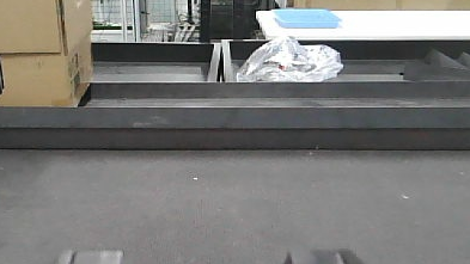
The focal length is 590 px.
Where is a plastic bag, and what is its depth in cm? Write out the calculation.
Location: (282, 59)
Edge pixels: (248, 59), (340, 59)
Apparent size = 340 - 248 = 92 px
Real size: about 24.5 cm
Distance from the camera = focal length * real size / apparent size = 590 * 24.5 / 92 = 157.1 cm
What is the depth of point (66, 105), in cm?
97.8
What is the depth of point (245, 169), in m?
0.892
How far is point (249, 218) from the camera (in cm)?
75.6
